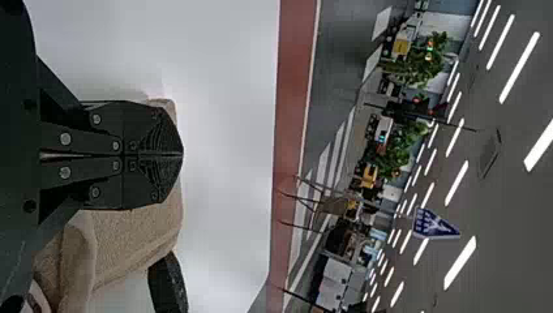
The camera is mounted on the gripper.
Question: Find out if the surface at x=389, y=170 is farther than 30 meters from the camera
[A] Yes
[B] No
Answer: B

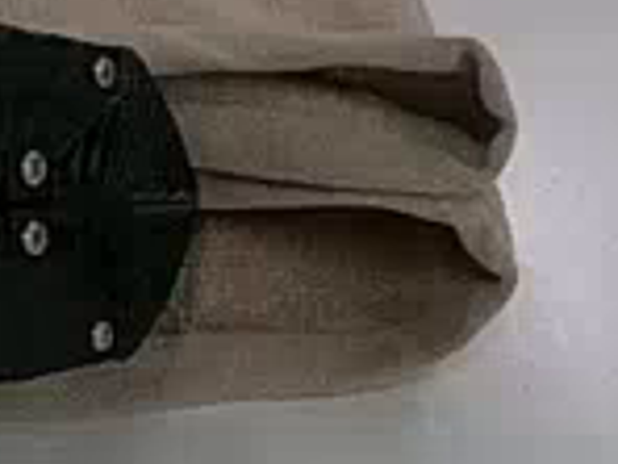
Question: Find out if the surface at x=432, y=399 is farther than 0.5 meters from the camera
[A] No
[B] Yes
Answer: A

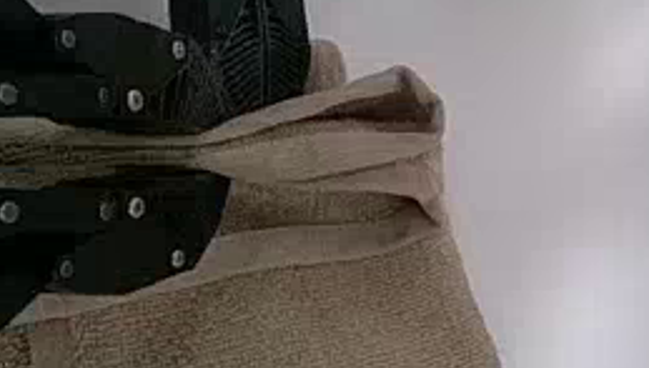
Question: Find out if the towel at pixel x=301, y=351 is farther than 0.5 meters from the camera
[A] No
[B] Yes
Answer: A

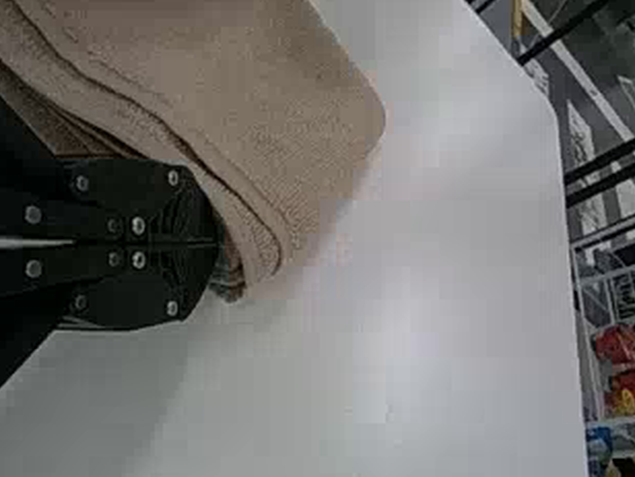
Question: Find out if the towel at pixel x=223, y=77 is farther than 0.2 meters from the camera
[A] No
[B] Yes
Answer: B

